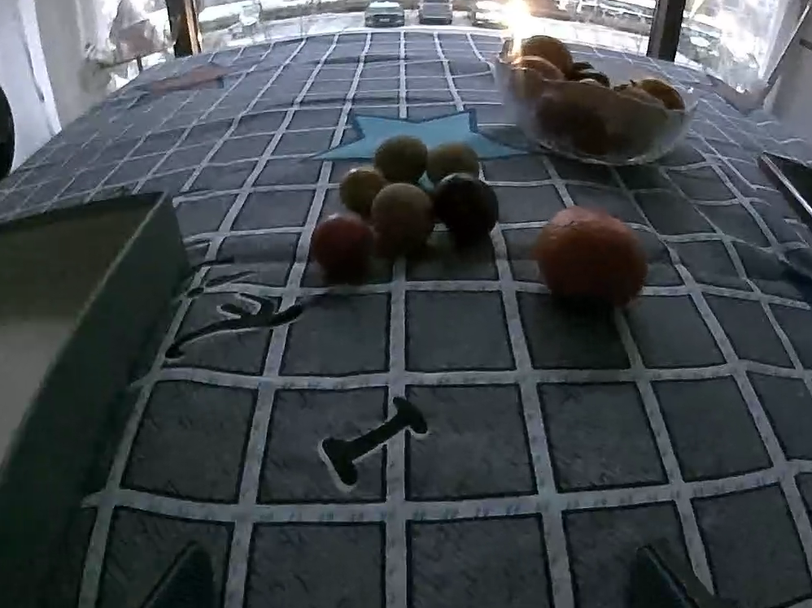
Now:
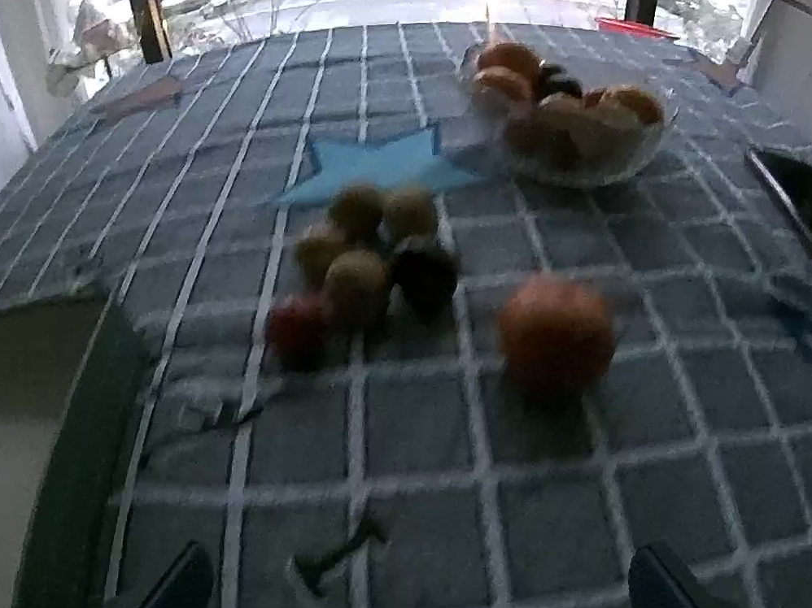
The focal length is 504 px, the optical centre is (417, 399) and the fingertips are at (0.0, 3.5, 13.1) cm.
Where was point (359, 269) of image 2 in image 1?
[406, 194]
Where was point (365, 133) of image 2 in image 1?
[405, 112]
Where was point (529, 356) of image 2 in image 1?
[569, 265]
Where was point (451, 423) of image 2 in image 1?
[492, 331]
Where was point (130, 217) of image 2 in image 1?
[174, 165]
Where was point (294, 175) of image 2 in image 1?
[337, 139]
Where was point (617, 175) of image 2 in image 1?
[640, 156]
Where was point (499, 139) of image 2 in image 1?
[533, 120]
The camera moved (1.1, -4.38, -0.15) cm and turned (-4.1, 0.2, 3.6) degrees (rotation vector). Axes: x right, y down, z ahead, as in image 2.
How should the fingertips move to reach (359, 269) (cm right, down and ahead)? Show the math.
Match in image 1: (406, 194)
Lens distortion: too large to triangulate
Depth ≈ 17.9 cm
Right of the camera = (x - centre x) · depth / focal length = (359 - 417) · 17.9 / 504 = -2.1 cm
Down from the camera = (y - centre y) · depth / focal length = (269 - 399) · 17.9 / 504 = -4.6 cm
Offset = (right, down, depth) - fingertips = (-2.1, -4.6, 17.9) - (0.0, 3.5, 13.1) = (-2.1, -8.1, 4.8) cm
Between the fingers? no
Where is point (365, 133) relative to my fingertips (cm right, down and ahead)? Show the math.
Match in image 1: (405, 112)
Lens distortion: too large to triangulate
Depth ≈ 28.8 cm
Right of the camera ≈ -3.3 cm
Down from the camera ≈ -16.9 cm
Offset = (right, down, depth) - fingertips = (-3.3, -16.9, 28.8) - (0.0, 3.5, 13.1) = (-3.3, -20.4, 15.7) cm
Between the fingers? no
